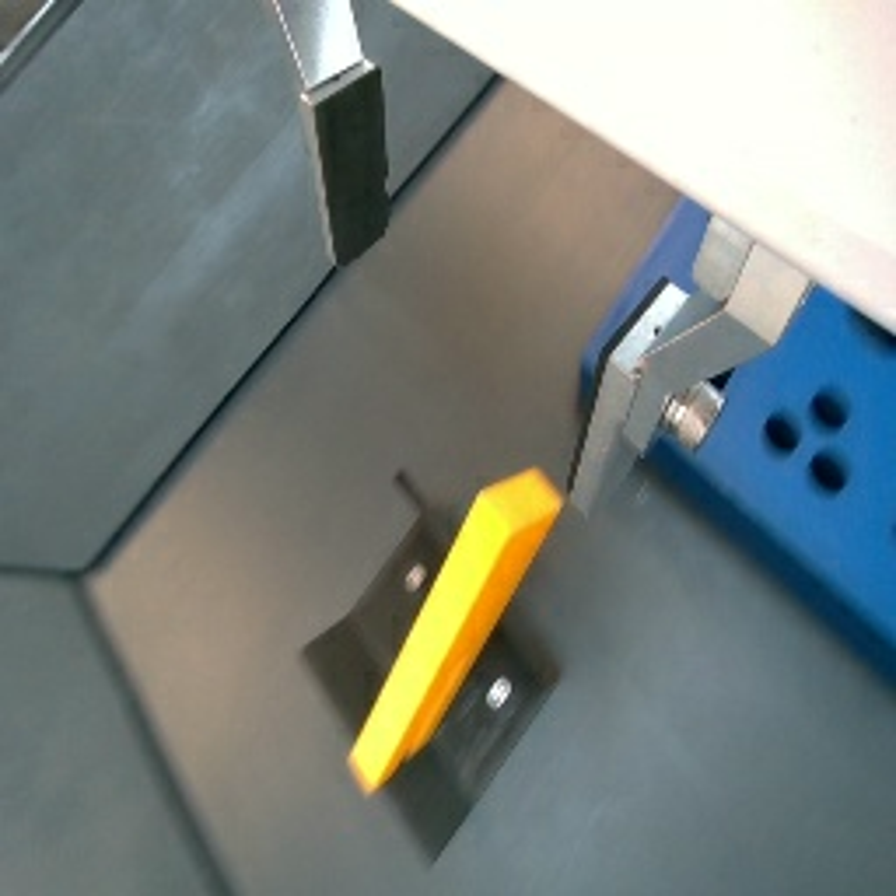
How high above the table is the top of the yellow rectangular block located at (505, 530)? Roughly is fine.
0.14 m
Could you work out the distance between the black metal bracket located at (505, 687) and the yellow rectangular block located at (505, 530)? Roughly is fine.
0.13 m
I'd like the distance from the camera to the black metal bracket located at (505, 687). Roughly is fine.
0.33 m
